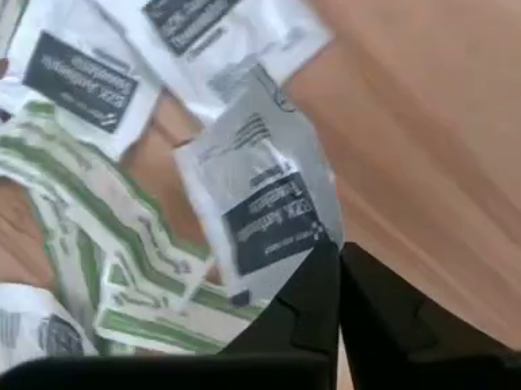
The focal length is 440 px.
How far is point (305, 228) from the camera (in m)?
0.127
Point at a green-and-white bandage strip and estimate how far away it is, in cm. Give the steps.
Pixel: (31, 153)
Edges: (3, 126), (200, 280)
Apparent size = √((200 - 3)² + (280 - 126)²) = 250 px
True size ≈ 8.8 cm
Depth = focal length × true size / apparent size = 440 × 8.8 / 250 = 15.5 cm
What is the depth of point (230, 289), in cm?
14.3
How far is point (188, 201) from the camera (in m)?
0.145
